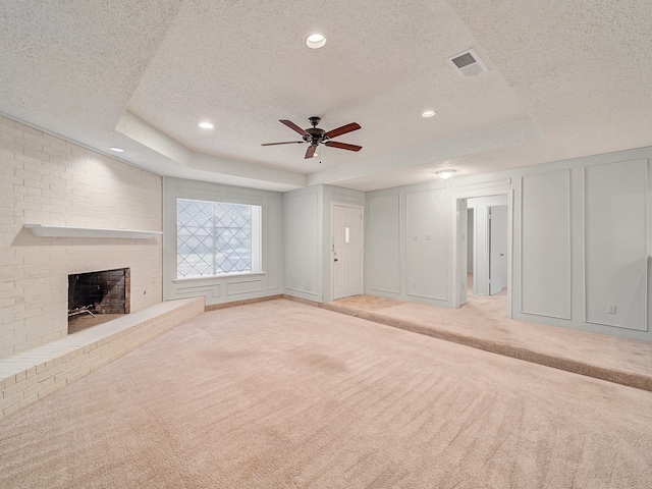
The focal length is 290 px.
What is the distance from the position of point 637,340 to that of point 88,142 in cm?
717

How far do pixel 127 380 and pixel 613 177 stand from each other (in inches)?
245

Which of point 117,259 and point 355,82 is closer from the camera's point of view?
point 355,82

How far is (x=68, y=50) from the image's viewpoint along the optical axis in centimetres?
185

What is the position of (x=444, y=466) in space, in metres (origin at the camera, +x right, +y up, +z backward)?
(0.72, -1.34, -1.78)

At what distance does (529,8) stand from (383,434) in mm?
2675

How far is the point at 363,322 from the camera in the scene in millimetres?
4965

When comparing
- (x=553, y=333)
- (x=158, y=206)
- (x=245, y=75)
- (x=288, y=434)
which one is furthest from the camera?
(x=158, y=206)

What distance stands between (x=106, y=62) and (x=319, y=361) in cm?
322

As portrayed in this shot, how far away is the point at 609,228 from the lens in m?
3.89

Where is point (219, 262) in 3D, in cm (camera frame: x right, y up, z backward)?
(-225, -38, -620)

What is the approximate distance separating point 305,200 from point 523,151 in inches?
159

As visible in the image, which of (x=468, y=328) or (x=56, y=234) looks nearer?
(x=56, y=234)

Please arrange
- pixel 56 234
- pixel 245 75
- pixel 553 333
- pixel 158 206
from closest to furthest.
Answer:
pixel 245 75 < pixel 56 234 < pixel 553 333 < pixel 158 206

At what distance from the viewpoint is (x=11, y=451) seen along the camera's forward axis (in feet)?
6.29

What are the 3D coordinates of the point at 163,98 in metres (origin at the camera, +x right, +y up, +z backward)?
(-1.64, 1.47, -2.96)

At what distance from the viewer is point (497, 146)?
3.65m

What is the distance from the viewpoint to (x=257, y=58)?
2.30 meters

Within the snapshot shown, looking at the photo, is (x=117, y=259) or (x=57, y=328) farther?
(x=117, y=259)

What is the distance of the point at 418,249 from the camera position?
19.6ft

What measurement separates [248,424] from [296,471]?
61cm

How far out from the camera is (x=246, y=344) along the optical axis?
3861 millimetres

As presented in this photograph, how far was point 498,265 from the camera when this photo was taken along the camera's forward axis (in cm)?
717
